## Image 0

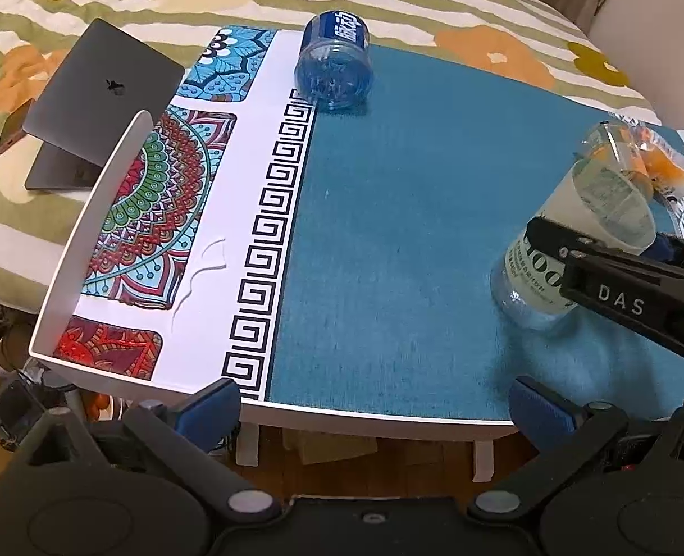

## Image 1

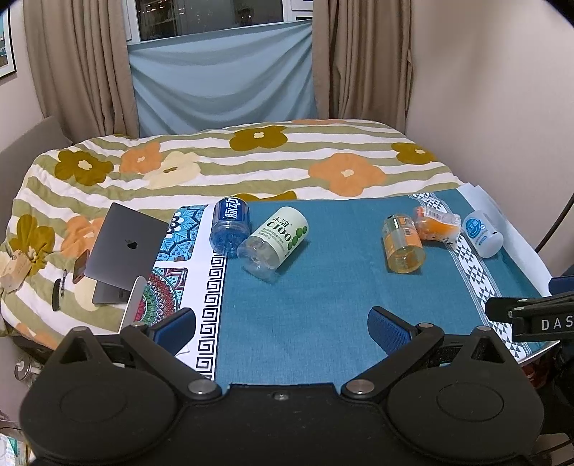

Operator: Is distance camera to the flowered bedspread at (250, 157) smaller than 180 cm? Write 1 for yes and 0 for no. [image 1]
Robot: 1
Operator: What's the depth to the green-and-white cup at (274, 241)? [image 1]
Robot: Around 37.6 cm
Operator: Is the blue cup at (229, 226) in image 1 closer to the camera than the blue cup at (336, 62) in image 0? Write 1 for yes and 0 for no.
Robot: 0
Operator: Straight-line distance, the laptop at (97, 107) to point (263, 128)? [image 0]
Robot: Around 35.5 cm
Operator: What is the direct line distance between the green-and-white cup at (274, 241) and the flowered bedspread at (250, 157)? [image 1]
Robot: Around 76.1 cm
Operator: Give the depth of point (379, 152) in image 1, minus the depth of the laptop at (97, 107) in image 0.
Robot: 55.5 cm
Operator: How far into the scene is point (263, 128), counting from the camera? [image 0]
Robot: Around 32.3 cm
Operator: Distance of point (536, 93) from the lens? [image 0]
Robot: Around 42.8 cm
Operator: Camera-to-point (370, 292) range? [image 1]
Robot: Around 37.3 cm
